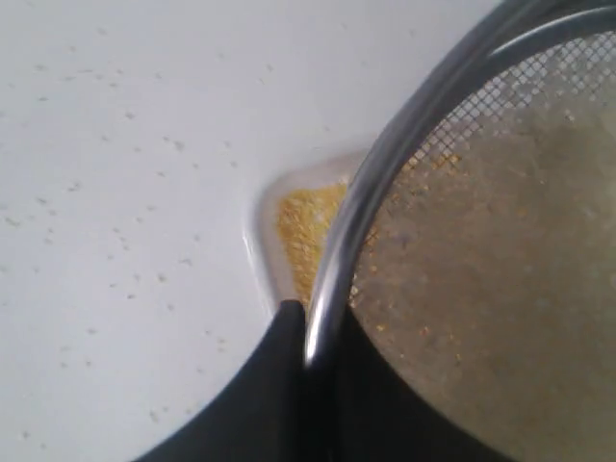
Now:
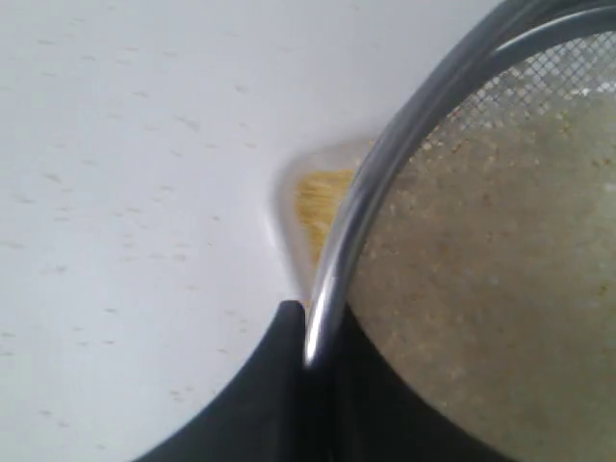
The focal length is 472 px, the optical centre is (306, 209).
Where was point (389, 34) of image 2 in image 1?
[373, 49]
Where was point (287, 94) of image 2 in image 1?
[269, 112]
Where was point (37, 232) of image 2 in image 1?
[20, 251]
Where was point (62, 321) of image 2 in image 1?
[45, 339]
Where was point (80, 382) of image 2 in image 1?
[63, 398]
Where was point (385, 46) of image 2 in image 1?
[369, 62]
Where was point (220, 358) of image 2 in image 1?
[201, 376]
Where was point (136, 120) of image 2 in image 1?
[117, 139]
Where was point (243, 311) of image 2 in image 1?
[224, 329]
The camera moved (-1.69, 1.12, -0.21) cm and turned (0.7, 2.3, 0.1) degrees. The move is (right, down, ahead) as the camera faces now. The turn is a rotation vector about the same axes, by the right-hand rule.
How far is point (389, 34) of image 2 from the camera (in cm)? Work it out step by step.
In image 1: (373, 49)
Lens distortion: small
With the camera's turn undone = (373, 49) rotated by (-0.7, -2.3, -0.1) degrees = (353, 56)
Disparity in x = 353 - 389 = -36 px
Pixels from centre = 353 - 306 = 47 px
Depth = (focal length * move right - pixels from centre * move ahead) / disparity = (472 * (-1.69) - 47 * (-0.21)) / (-36) = (-797.68 - (-9.87)) / (-36) = -787.81 / (-36) = 21.9 cm
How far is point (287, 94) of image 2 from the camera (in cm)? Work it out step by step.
In image 1: (269, 112)
Lens distortion: small
With the camera's turn undone = (269, 112) rotated by (-0.7, -2.3, -0.1) degrees = (250, 118)
Disparity in x = 250 - 287 = -37 px
Pixels from centre = 250 - 306 = -56 px
Depth = (focal length * move right - pixels from centre * move ahead) / disparity = (472 * (-1.69) - (-56) * (-0.21)) / (-37) = (-797.68 - 11.76) / (-37) = -809.44 / (-37) = 21.9 cm
